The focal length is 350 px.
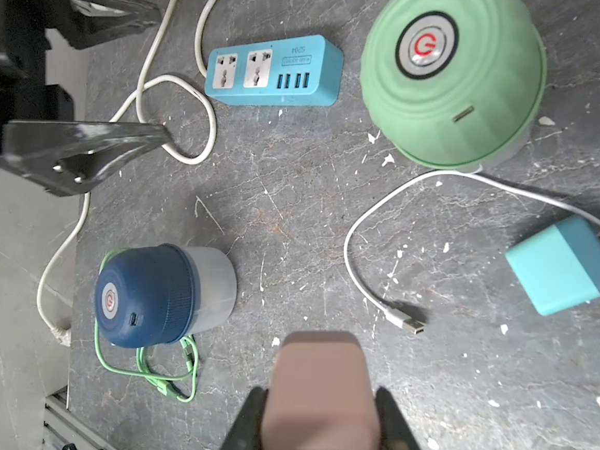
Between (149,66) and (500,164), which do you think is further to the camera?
(149,66)

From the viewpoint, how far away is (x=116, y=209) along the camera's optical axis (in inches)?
22.47

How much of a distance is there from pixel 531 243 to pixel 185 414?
0.417m

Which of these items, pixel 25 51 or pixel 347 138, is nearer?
pixel 25 51

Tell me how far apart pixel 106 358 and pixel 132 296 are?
321 mm

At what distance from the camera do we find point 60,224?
70.7cm

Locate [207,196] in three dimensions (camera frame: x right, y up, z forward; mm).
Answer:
(-110, 34, 430)

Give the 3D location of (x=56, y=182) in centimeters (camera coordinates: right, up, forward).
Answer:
(-16.4, 2.8, 24.8)

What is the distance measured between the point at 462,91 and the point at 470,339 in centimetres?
17.1

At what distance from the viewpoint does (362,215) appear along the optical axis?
298 mm

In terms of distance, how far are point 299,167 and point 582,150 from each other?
0.226m

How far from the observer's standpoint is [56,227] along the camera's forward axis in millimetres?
703

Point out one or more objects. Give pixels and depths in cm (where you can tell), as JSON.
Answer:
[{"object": "coiled green cable", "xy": [176, 380]}, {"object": "pink adapter", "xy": [314, 367], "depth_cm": 8.5}]

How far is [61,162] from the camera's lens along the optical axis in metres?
0.238

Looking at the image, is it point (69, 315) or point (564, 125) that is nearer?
point (564, 125)

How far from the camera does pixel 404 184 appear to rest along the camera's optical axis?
0.274 m

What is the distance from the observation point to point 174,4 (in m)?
0.480

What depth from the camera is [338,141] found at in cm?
31.6
